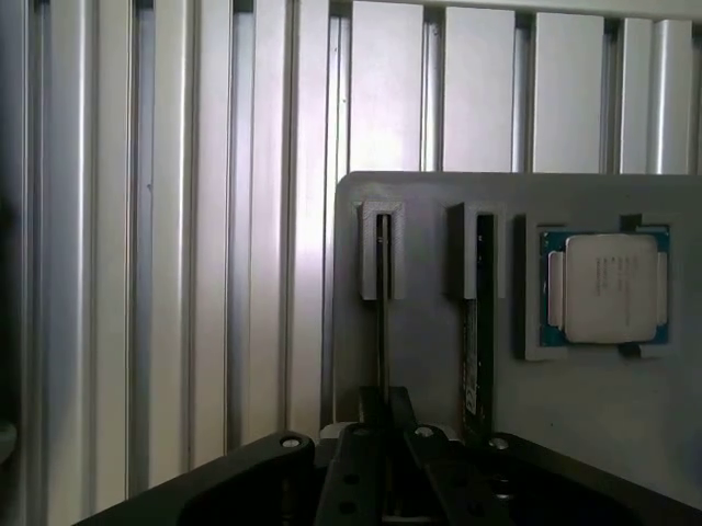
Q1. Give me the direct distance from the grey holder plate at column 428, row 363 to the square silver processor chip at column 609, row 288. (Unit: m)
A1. About 0.076 meters

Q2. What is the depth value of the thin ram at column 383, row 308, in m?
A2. About 0.155 meters

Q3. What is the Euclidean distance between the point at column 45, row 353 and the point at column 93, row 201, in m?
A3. About 0.065 meters

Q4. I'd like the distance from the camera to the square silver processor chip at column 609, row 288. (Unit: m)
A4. About 0.166 meters

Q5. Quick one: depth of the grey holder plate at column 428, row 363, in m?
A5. About 0.175 meters

